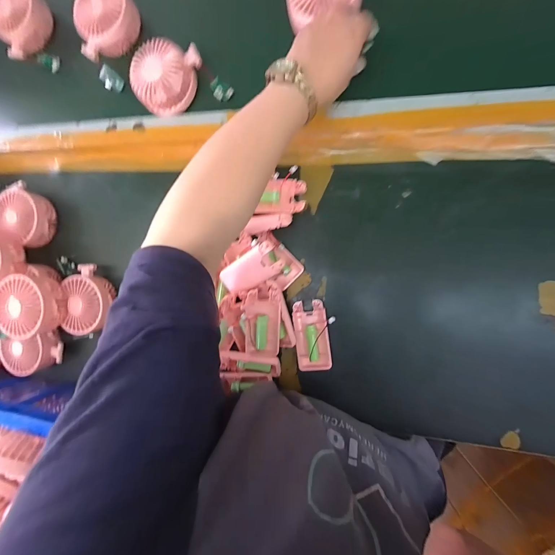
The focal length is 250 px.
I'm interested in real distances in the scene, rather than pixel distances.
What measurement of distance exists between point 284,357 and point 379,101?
37.1cm

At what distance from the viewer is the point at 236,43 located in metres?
0.508

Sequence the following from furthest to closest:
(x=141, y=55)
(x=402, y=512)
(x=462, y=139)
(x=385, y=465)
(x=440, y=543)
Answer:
1. (x=141, y=55)
2. (x=462, y=139)
3. (x=385, y=465)
4. (x=402, y=512)
5. (x=440, y=543)

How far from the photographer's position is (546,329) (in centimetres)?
30.6

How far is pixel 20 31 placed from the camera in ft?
1.334

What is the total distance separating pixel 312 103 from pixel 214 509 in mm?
343

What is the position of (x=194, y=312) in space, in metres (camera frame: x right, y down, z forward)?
(-0.071, 0.030, 0.215)

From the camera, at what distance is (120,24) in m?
0.374

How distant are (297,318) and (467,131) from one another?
1.063 feet

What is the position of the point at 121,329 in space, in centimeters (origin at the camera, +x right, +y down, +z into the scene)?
(-10.5, 3.5, 17.1)

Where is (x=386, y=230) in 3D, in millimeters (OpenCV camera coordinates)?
(156, -67, 361)

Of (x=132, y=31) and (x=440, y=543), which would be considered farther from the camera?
(x=132, y=31)

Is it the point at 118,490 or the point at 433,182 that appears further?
the point at 433,182

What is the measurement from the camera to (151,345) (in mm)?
170

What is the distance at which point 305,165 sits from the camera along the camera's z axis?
0.367 meters

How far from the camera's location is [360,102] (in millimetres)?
337

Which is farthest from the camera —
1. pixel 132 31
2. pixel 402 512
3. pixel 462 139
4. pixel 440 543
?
pixel 132 31

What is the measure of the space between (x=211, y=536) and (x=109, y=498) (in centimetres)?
6.0

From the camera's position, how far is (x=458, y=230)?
0.334m

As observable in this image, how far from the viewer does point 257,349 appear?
351 millimetres

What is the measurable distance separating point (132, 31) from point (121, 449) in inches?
22.25

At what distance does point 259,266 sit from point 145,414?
20.1 centimetres

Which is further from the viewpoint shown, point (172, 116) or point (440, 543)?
point (172, 116)
